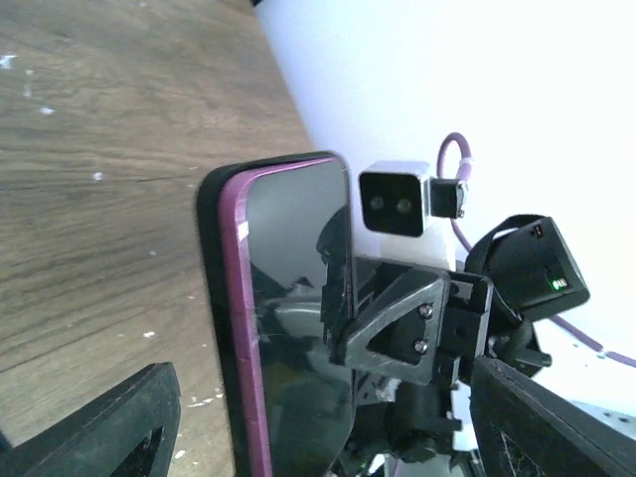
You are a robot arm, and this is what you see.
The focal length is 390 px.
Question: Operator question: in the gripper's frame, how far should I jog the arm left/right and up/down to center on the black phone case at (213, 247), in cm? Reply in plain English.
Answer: The sideways and vertical offset from the gripper's axis to the black phone case at (213, 247) is 3.4 cm to the left and 2.0 cm up.

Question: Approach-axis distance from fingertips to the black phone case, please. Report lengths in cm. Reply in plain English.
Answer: The remaining forward travel before the fingers are even with the black phone case is 3.5 cm.

